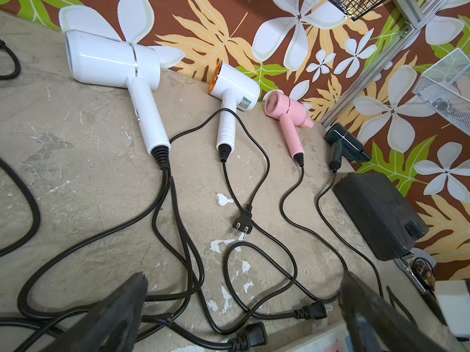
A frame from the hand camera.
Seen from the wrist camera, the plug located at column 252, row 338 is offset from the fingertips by 7 mm to the right.
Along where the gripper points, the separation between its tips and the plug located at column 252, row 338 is 45 mm.
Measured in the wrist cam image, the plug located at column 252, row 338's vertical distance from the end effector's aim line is 142 mm down.
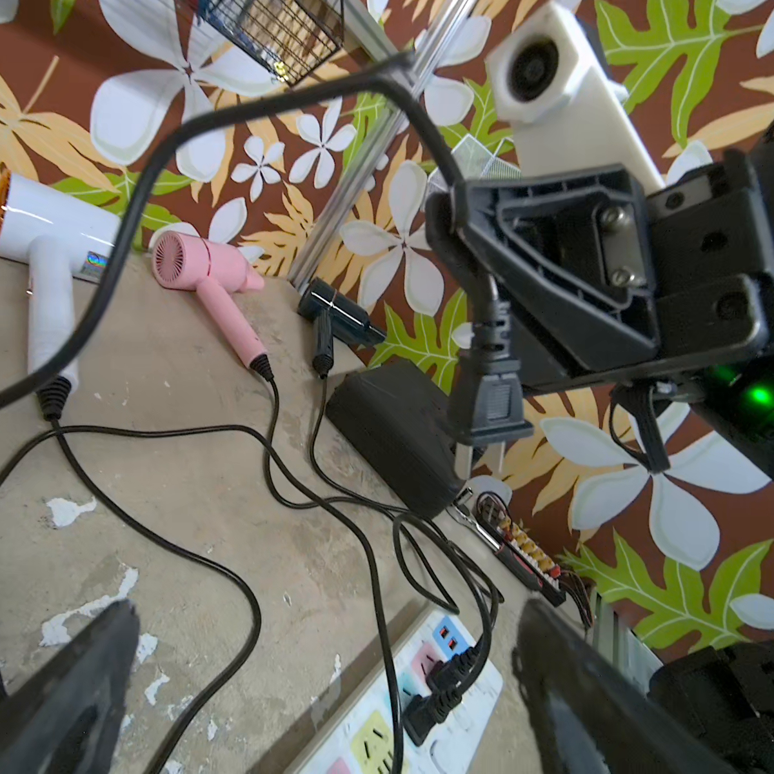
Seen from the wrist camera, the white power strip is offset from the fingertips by 12 mm to the right.
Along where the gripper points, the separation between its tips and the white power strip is 74 mm.
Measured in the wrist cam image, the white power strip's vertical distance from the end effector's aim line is 209 mm down.
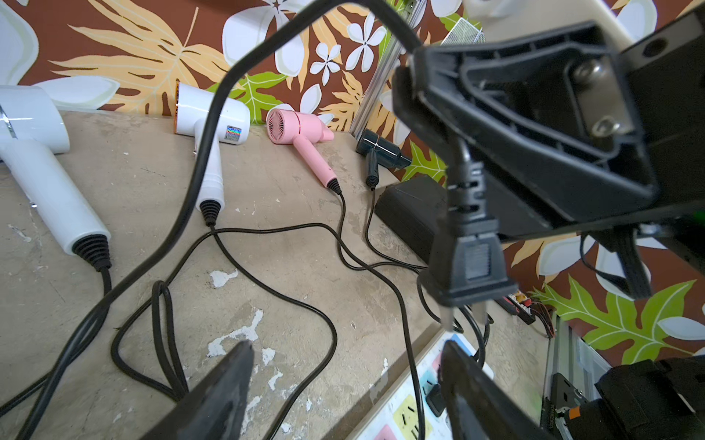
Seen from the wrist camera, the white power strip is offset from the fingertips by 38 mm to the right.
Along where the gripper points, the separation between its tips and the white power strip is 62 mm.
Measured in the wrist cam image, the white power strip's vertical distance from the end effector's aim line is 177 mm down.
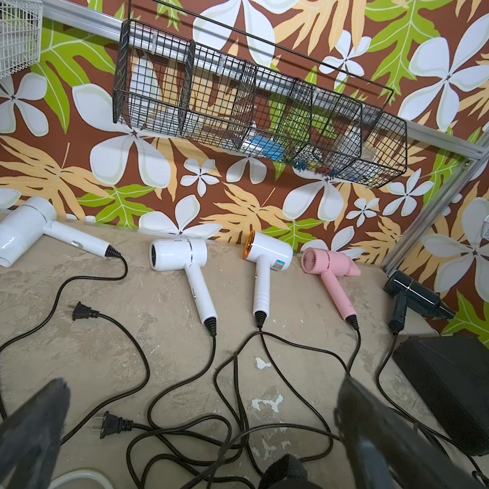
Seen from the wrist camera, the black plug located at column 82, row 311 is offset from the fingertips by 209 mm to the left.
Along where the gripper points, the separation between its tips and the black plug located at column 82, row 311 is 302 mm.
